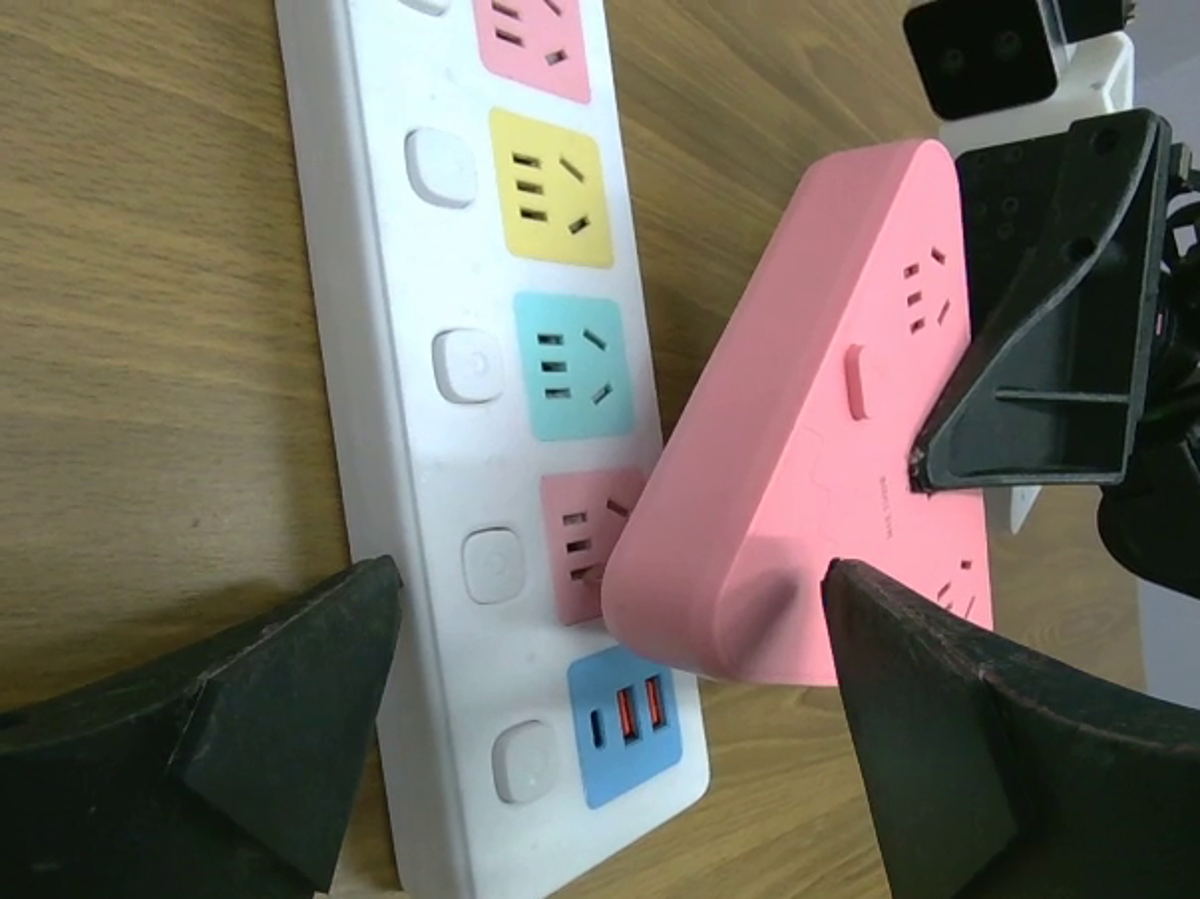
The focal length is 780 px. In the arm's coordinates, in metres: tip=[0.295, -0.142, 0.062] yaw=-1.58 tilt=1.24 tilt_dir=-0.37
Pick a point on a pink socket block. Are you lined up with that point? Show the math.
Pink socket block: pixel (528, 38)
Spot straight below the gripper: (611, 573)
Offset right in the picture ≈ -0.008 m
Offset up in the picture ≈ 0.127 m
Picture right, in the arm's axes = (cos(yaw), sin(yaw)) = (cos(-1.58), sin(-1.58)) = (-0.009, -1.000)
Picture up, in the arm's axes = (-sin(yaw), cos(yaw)) = (1.000, -0.009)
Move = offset right × picture right + offset up × picture up = -0.008 × (-0.009, -1.000) + 0.127 × (1.000, -0.009) = (0.127, 0.007) m
Goal = tip + move = (0.295, -0.142) + (0.127, 0.007) = (0.422, -0.135) m
Distance to move = √(0.127² + 0.007²) = 0.127 m
Lined up (within 0.02 m)? 0.127 ≥ 0.02, so no
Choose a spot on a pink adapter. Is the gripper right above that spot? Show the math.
Pink adapter: pixel (781, 478)
Spot straight below the gripper: (611, 573)
Offset right in the picture ≈ 0.019 m
Offset up in the picture ≈ 0.017 m
Picture right, in the arm's axes = (cos(yaw), sin(yaw)) = (cos(-1.58), sin(-1.58)) = (-0.009, -1.000)
Picture up, in the arm's axes = (-sin(yaw), cos(yaw)) = (1.000, -0.009)
Move = offset right × picture right + offset up × picture up = 0.019 × (-0.009, -1.000) + 0.017 × (1.000, -0.009) = (0.017, -0.019) m
Goal = tip + move = (0.295, -0.142) + (0.017, -0.019) = (0.312, -0.161) m
Distance to move = √(0.017² + (-0.019)²) = 0.025 m
Lined up (within 0.02 m)? 0.025 ≥ 0.02, so no
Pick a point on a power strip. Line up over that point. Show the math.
Power strip: pixel (480, 307)
Spot straight below the gripper: (611, 573)
Offset right in the picture ≈ -0.016 m
Offset up in the picture ≈ 0.058 m
Picture right, in the arm's axes = (cos(yaw), sin(yaw)) = (cos(-1.58), sin(-1.58)) = (-0.009, -1.000)
Picture up, in the arm's axes = (-sin(yaw), cos(yaw)) = (1.000, -0.009)
Move = offset right × picture right + offset up × picture up = -0.016 × (-0.009, -1.000) + 0.058 × (1.000, -0.009) = (0.058, 0.015) m
Goal = tip + move = (0.295, -0.142) + (0.058, 0.015) = (0.353, -0.127) m
Distance to move = √(0.058² + 0.015²) = 0.060 m
Lined up before the move (within 0.02 m)? 0.060 ≥ 0.02, so no
